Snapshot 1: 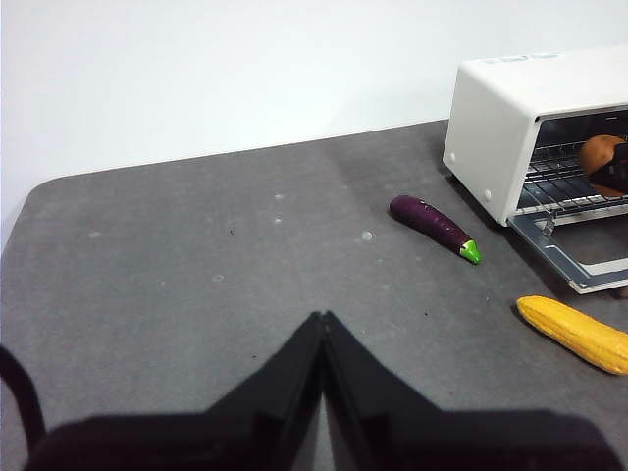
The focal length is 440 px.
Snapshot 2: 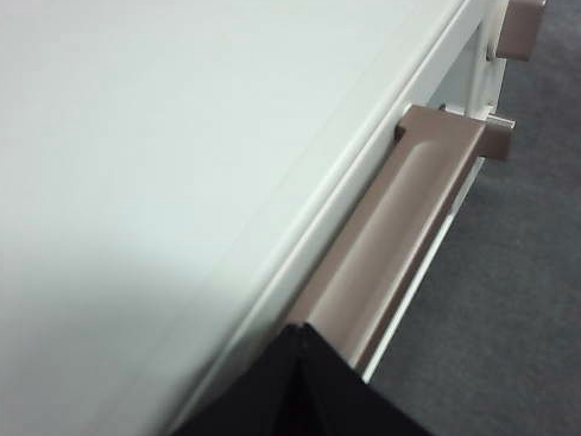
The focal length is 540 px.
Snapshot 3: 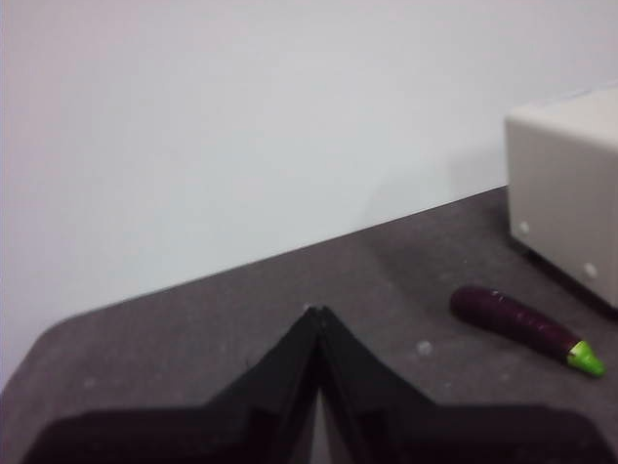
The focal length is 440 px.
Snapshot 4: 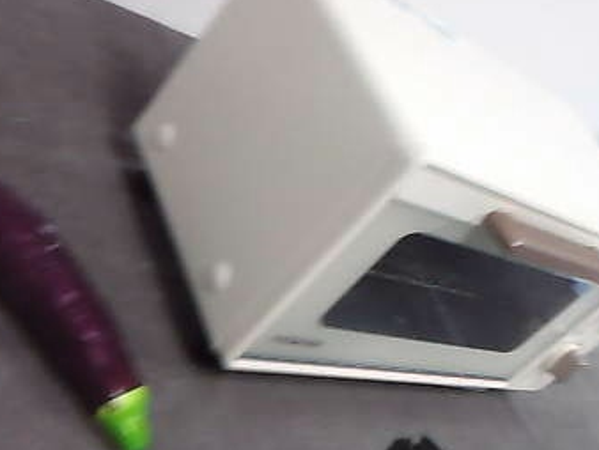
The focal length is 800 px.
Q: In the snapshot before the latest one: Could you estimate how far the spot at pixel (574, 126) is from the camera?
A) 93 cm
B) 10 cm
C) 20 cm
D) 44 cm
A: D)
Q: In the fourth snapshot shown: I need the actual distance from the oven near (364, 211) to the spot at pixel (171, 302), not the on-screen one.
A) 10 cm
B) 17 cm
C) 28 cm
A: B)
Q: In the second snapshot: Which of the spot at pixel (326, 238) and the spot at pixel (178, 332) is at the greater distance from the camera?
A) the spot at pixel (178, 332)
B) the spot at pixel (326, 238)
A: B)
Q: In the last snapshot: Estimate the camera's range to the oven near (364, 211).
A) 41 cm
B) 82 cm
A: A)
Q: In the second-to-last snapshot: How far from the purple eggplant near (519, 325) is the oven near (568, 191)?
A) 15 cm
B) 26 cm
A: A)
